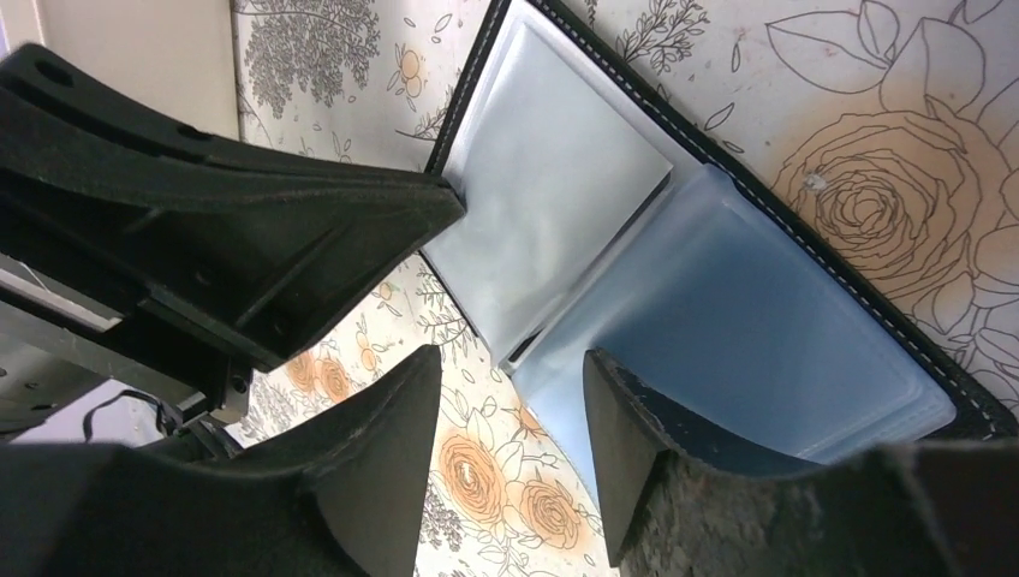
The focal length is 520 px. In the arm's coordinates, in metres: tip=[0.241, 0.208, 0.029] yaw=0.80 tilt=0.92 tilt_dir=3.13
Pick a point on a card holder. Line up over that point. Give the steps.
Card holder: pixel (624, 249)
Where the gripper would land: (557, 339)
Gap right in the image: about 0.021 m
Gap up in the image: about 0.030 m
Image right, in the arm's axes = (cos(yaw), sin(yaw)) = (cos(0.80), sin(0.80)) = (0.697, 0.717)
Image up, in the arm's axes = (-sin(yaw), cos(yaw)) = (-0.717, 0.697)
Move = gap right * image right + gap up * image up = 0.021 * (0.697, 0.717) + 0.030 * (-0.717, 0.697) = (-0.007, 0.036) m
Target = tip + move = (0.241, 0.208) + (-0.007, 0.036) = (0.234, 0.244) m
Length of the move = sqrt((-0.007)^2 + 0.036^2) = 0.037 m
Lined up before the move (within 0.02 m)? 0.037 >= 0.02, so no
